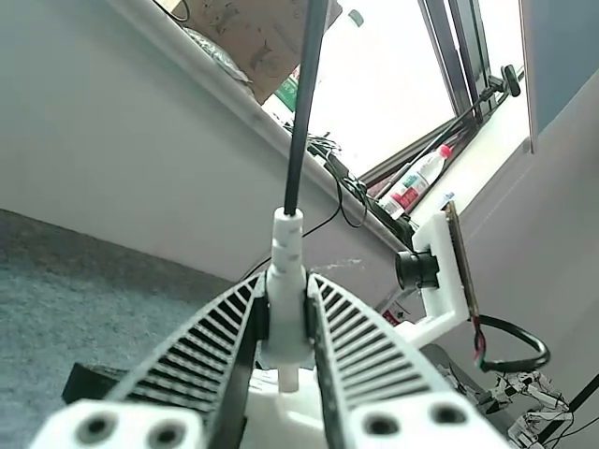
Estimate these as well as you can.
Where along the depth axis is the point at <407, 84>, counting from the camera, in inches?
45 inches.

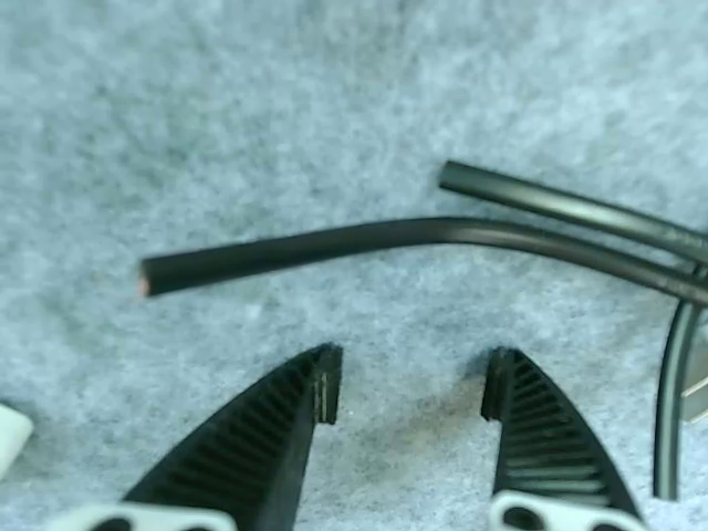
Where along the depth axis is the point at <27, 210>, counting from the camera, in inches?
6 inches.

